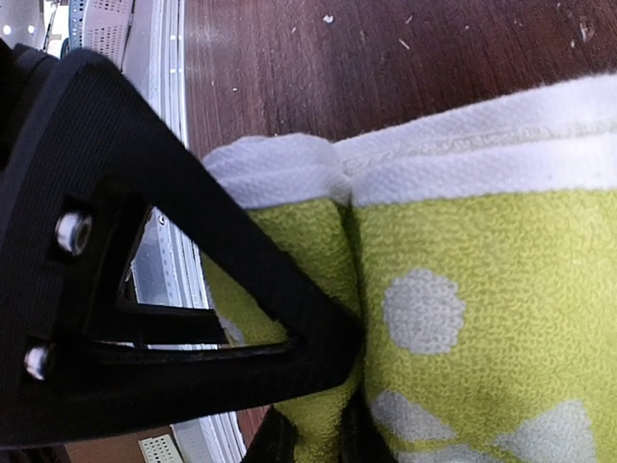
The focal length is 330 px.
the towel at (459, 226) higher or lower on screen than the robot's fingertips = higher
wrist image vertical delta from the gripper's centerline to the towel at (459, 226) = up: 0.068 m
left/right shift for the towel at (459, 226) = right: 0.022 m
